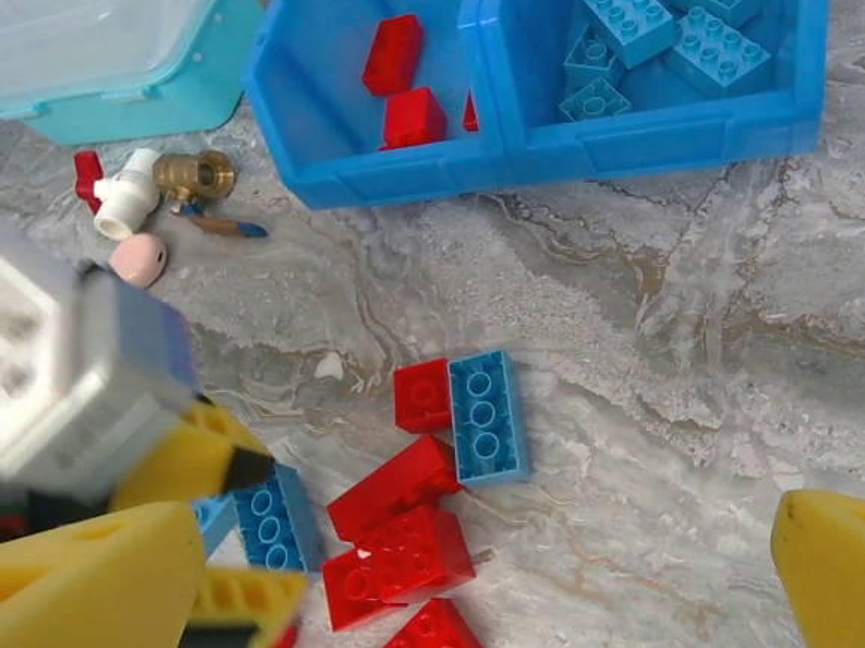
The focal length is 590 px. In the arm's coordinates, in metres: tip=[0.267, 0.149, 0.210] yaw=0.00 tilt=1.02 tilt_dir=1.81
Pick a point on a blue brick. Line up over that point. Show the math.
Blue brick: at (487, 406)
Going straight down, the gripper lands at: (651, 598)
Offset right in the picture ≈ -0.064 m
Offset up in the picture ≈ 0.089 m
Picture right, in the arm's axes = (cos(yaw), sin(yaw)) = (cos(0.00), sin(0.00)) = (1.000, 0.000)
Picture up, in the arm's axes = (-sin(yaw), cos(yaw)) = (0.000, 1.000)
Move = offset right × picture right + offset up × picture up = -0.064 × (1.000, 0.000) + 0.089 × (0.000, 1.000) = (-0.064, 0.089) m
Goal = tip + move = (0.267, 0.149) + (-0.064, 0.089) = (0.203, 0.238) m
Length of the move = √((-0.064)² + 0.089²) = 0.110 m
Lined up before moving (within 0.02 m)? 0.110 ≥ 0.02, so no
